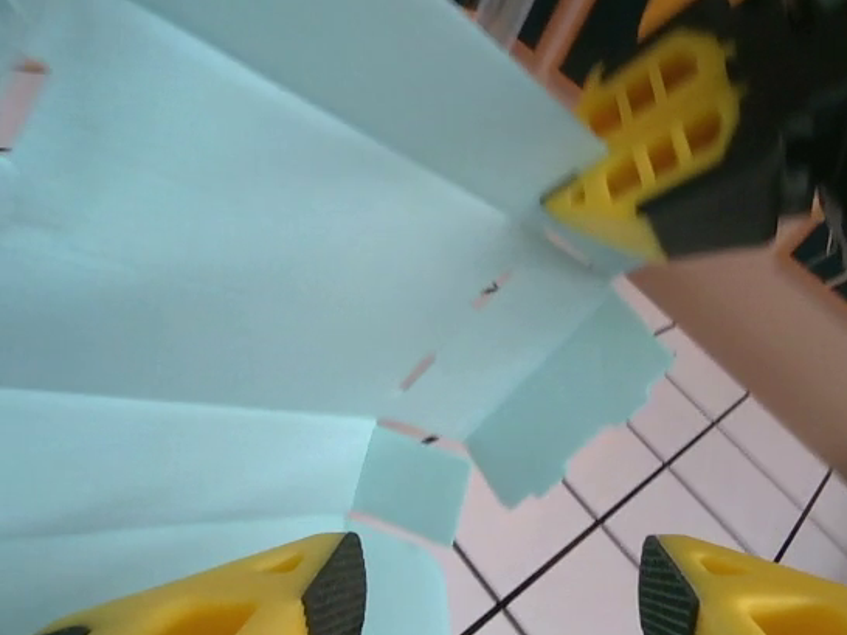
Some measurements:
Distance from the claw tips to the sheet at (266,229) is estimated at 10.2 cm.
